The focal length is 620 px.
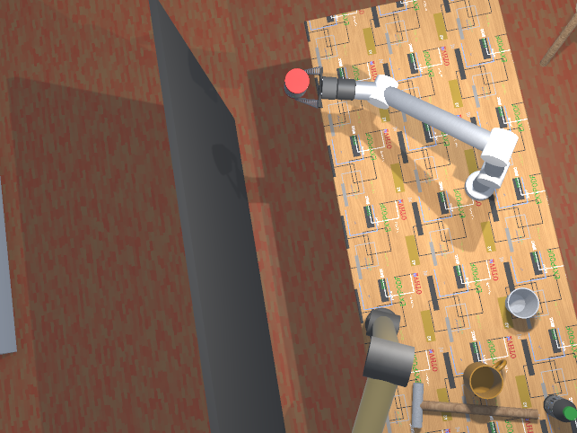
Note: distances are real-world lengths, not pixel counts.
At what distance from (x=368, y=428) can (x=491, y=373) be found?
0.648 metres

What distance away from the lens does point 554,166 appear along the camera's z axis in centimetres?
239.4

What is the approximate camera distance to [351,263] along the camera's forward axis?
1.691m

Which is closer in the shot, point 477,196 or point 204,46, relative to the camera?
point 477,196

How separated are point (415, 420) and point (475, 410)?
0.154 metres

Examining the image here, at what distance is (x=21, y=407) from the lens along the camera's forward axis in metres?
2.485

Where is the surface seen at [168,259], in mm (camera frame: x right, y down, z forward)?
(-487, 173, 2510)

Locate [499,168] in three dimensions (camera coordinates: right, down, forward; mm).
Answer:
(478, -109, 1399)

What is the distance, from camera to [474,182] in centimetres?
162.7

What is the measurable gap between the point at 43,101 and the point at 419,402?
6.616 feet

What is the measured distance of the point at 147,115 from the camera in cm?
261.5

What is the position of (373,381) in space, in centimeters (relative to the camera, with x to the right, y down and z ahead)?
(14.5, 27.9, 104.7)

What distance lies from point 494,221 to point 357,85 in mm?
533

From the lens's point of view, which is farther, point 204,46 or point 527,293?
point 204,46

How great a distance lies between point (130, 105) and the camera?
8.630ft

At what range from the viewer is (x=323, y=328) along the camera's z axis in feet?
7.870

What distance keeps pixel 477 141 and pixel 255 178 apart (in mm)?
1305

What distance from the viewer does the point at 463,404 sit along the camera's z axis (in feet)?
5.199

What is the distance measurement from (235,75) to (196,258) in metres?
1.311

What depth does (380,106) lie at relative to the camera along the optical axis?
154.9 centimetres
